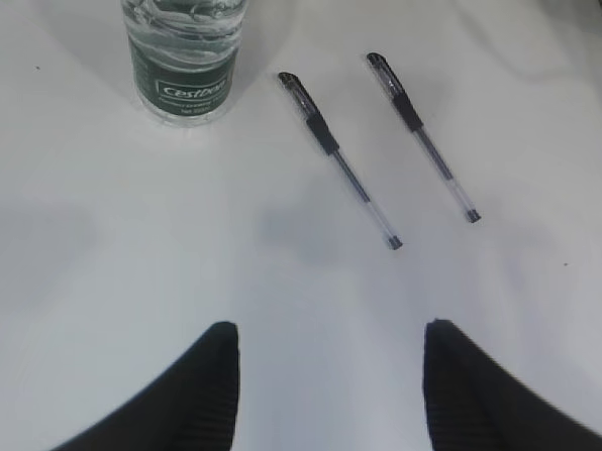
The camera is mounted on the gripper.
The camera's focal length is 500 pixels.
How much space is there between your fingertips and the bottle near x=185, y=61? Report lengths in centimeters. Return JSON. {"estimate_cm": 19.0}
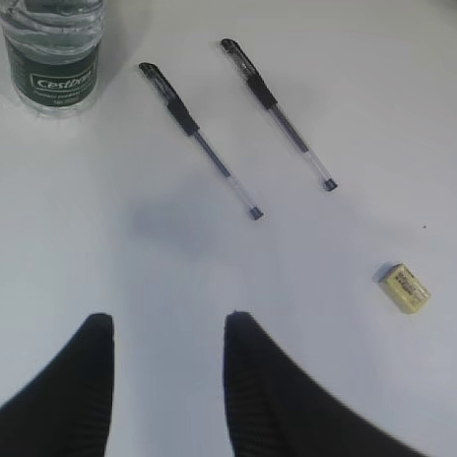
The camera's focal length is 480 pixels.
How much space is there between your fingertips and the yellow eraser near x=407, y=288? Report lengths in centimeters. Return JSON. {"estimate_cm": 30.9}
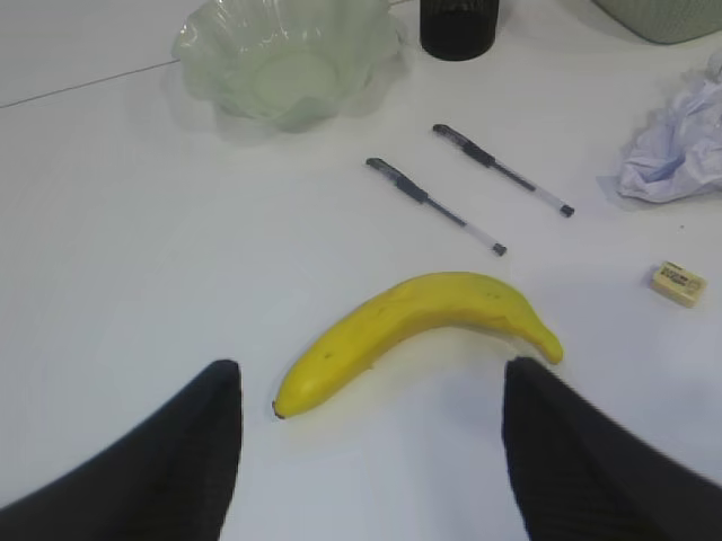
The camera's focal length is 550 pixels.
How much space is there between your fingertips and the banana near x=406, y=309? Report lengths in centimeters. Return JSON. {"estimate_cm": 26.4}
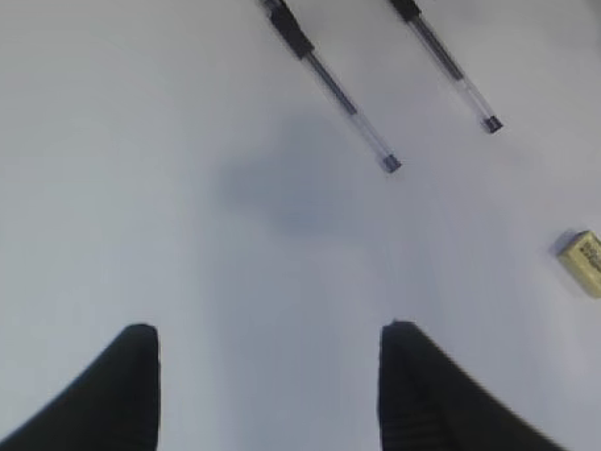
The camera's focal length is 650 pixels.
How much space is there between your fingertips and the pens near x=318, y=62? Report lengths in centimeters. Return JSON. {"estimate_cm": 27.6}
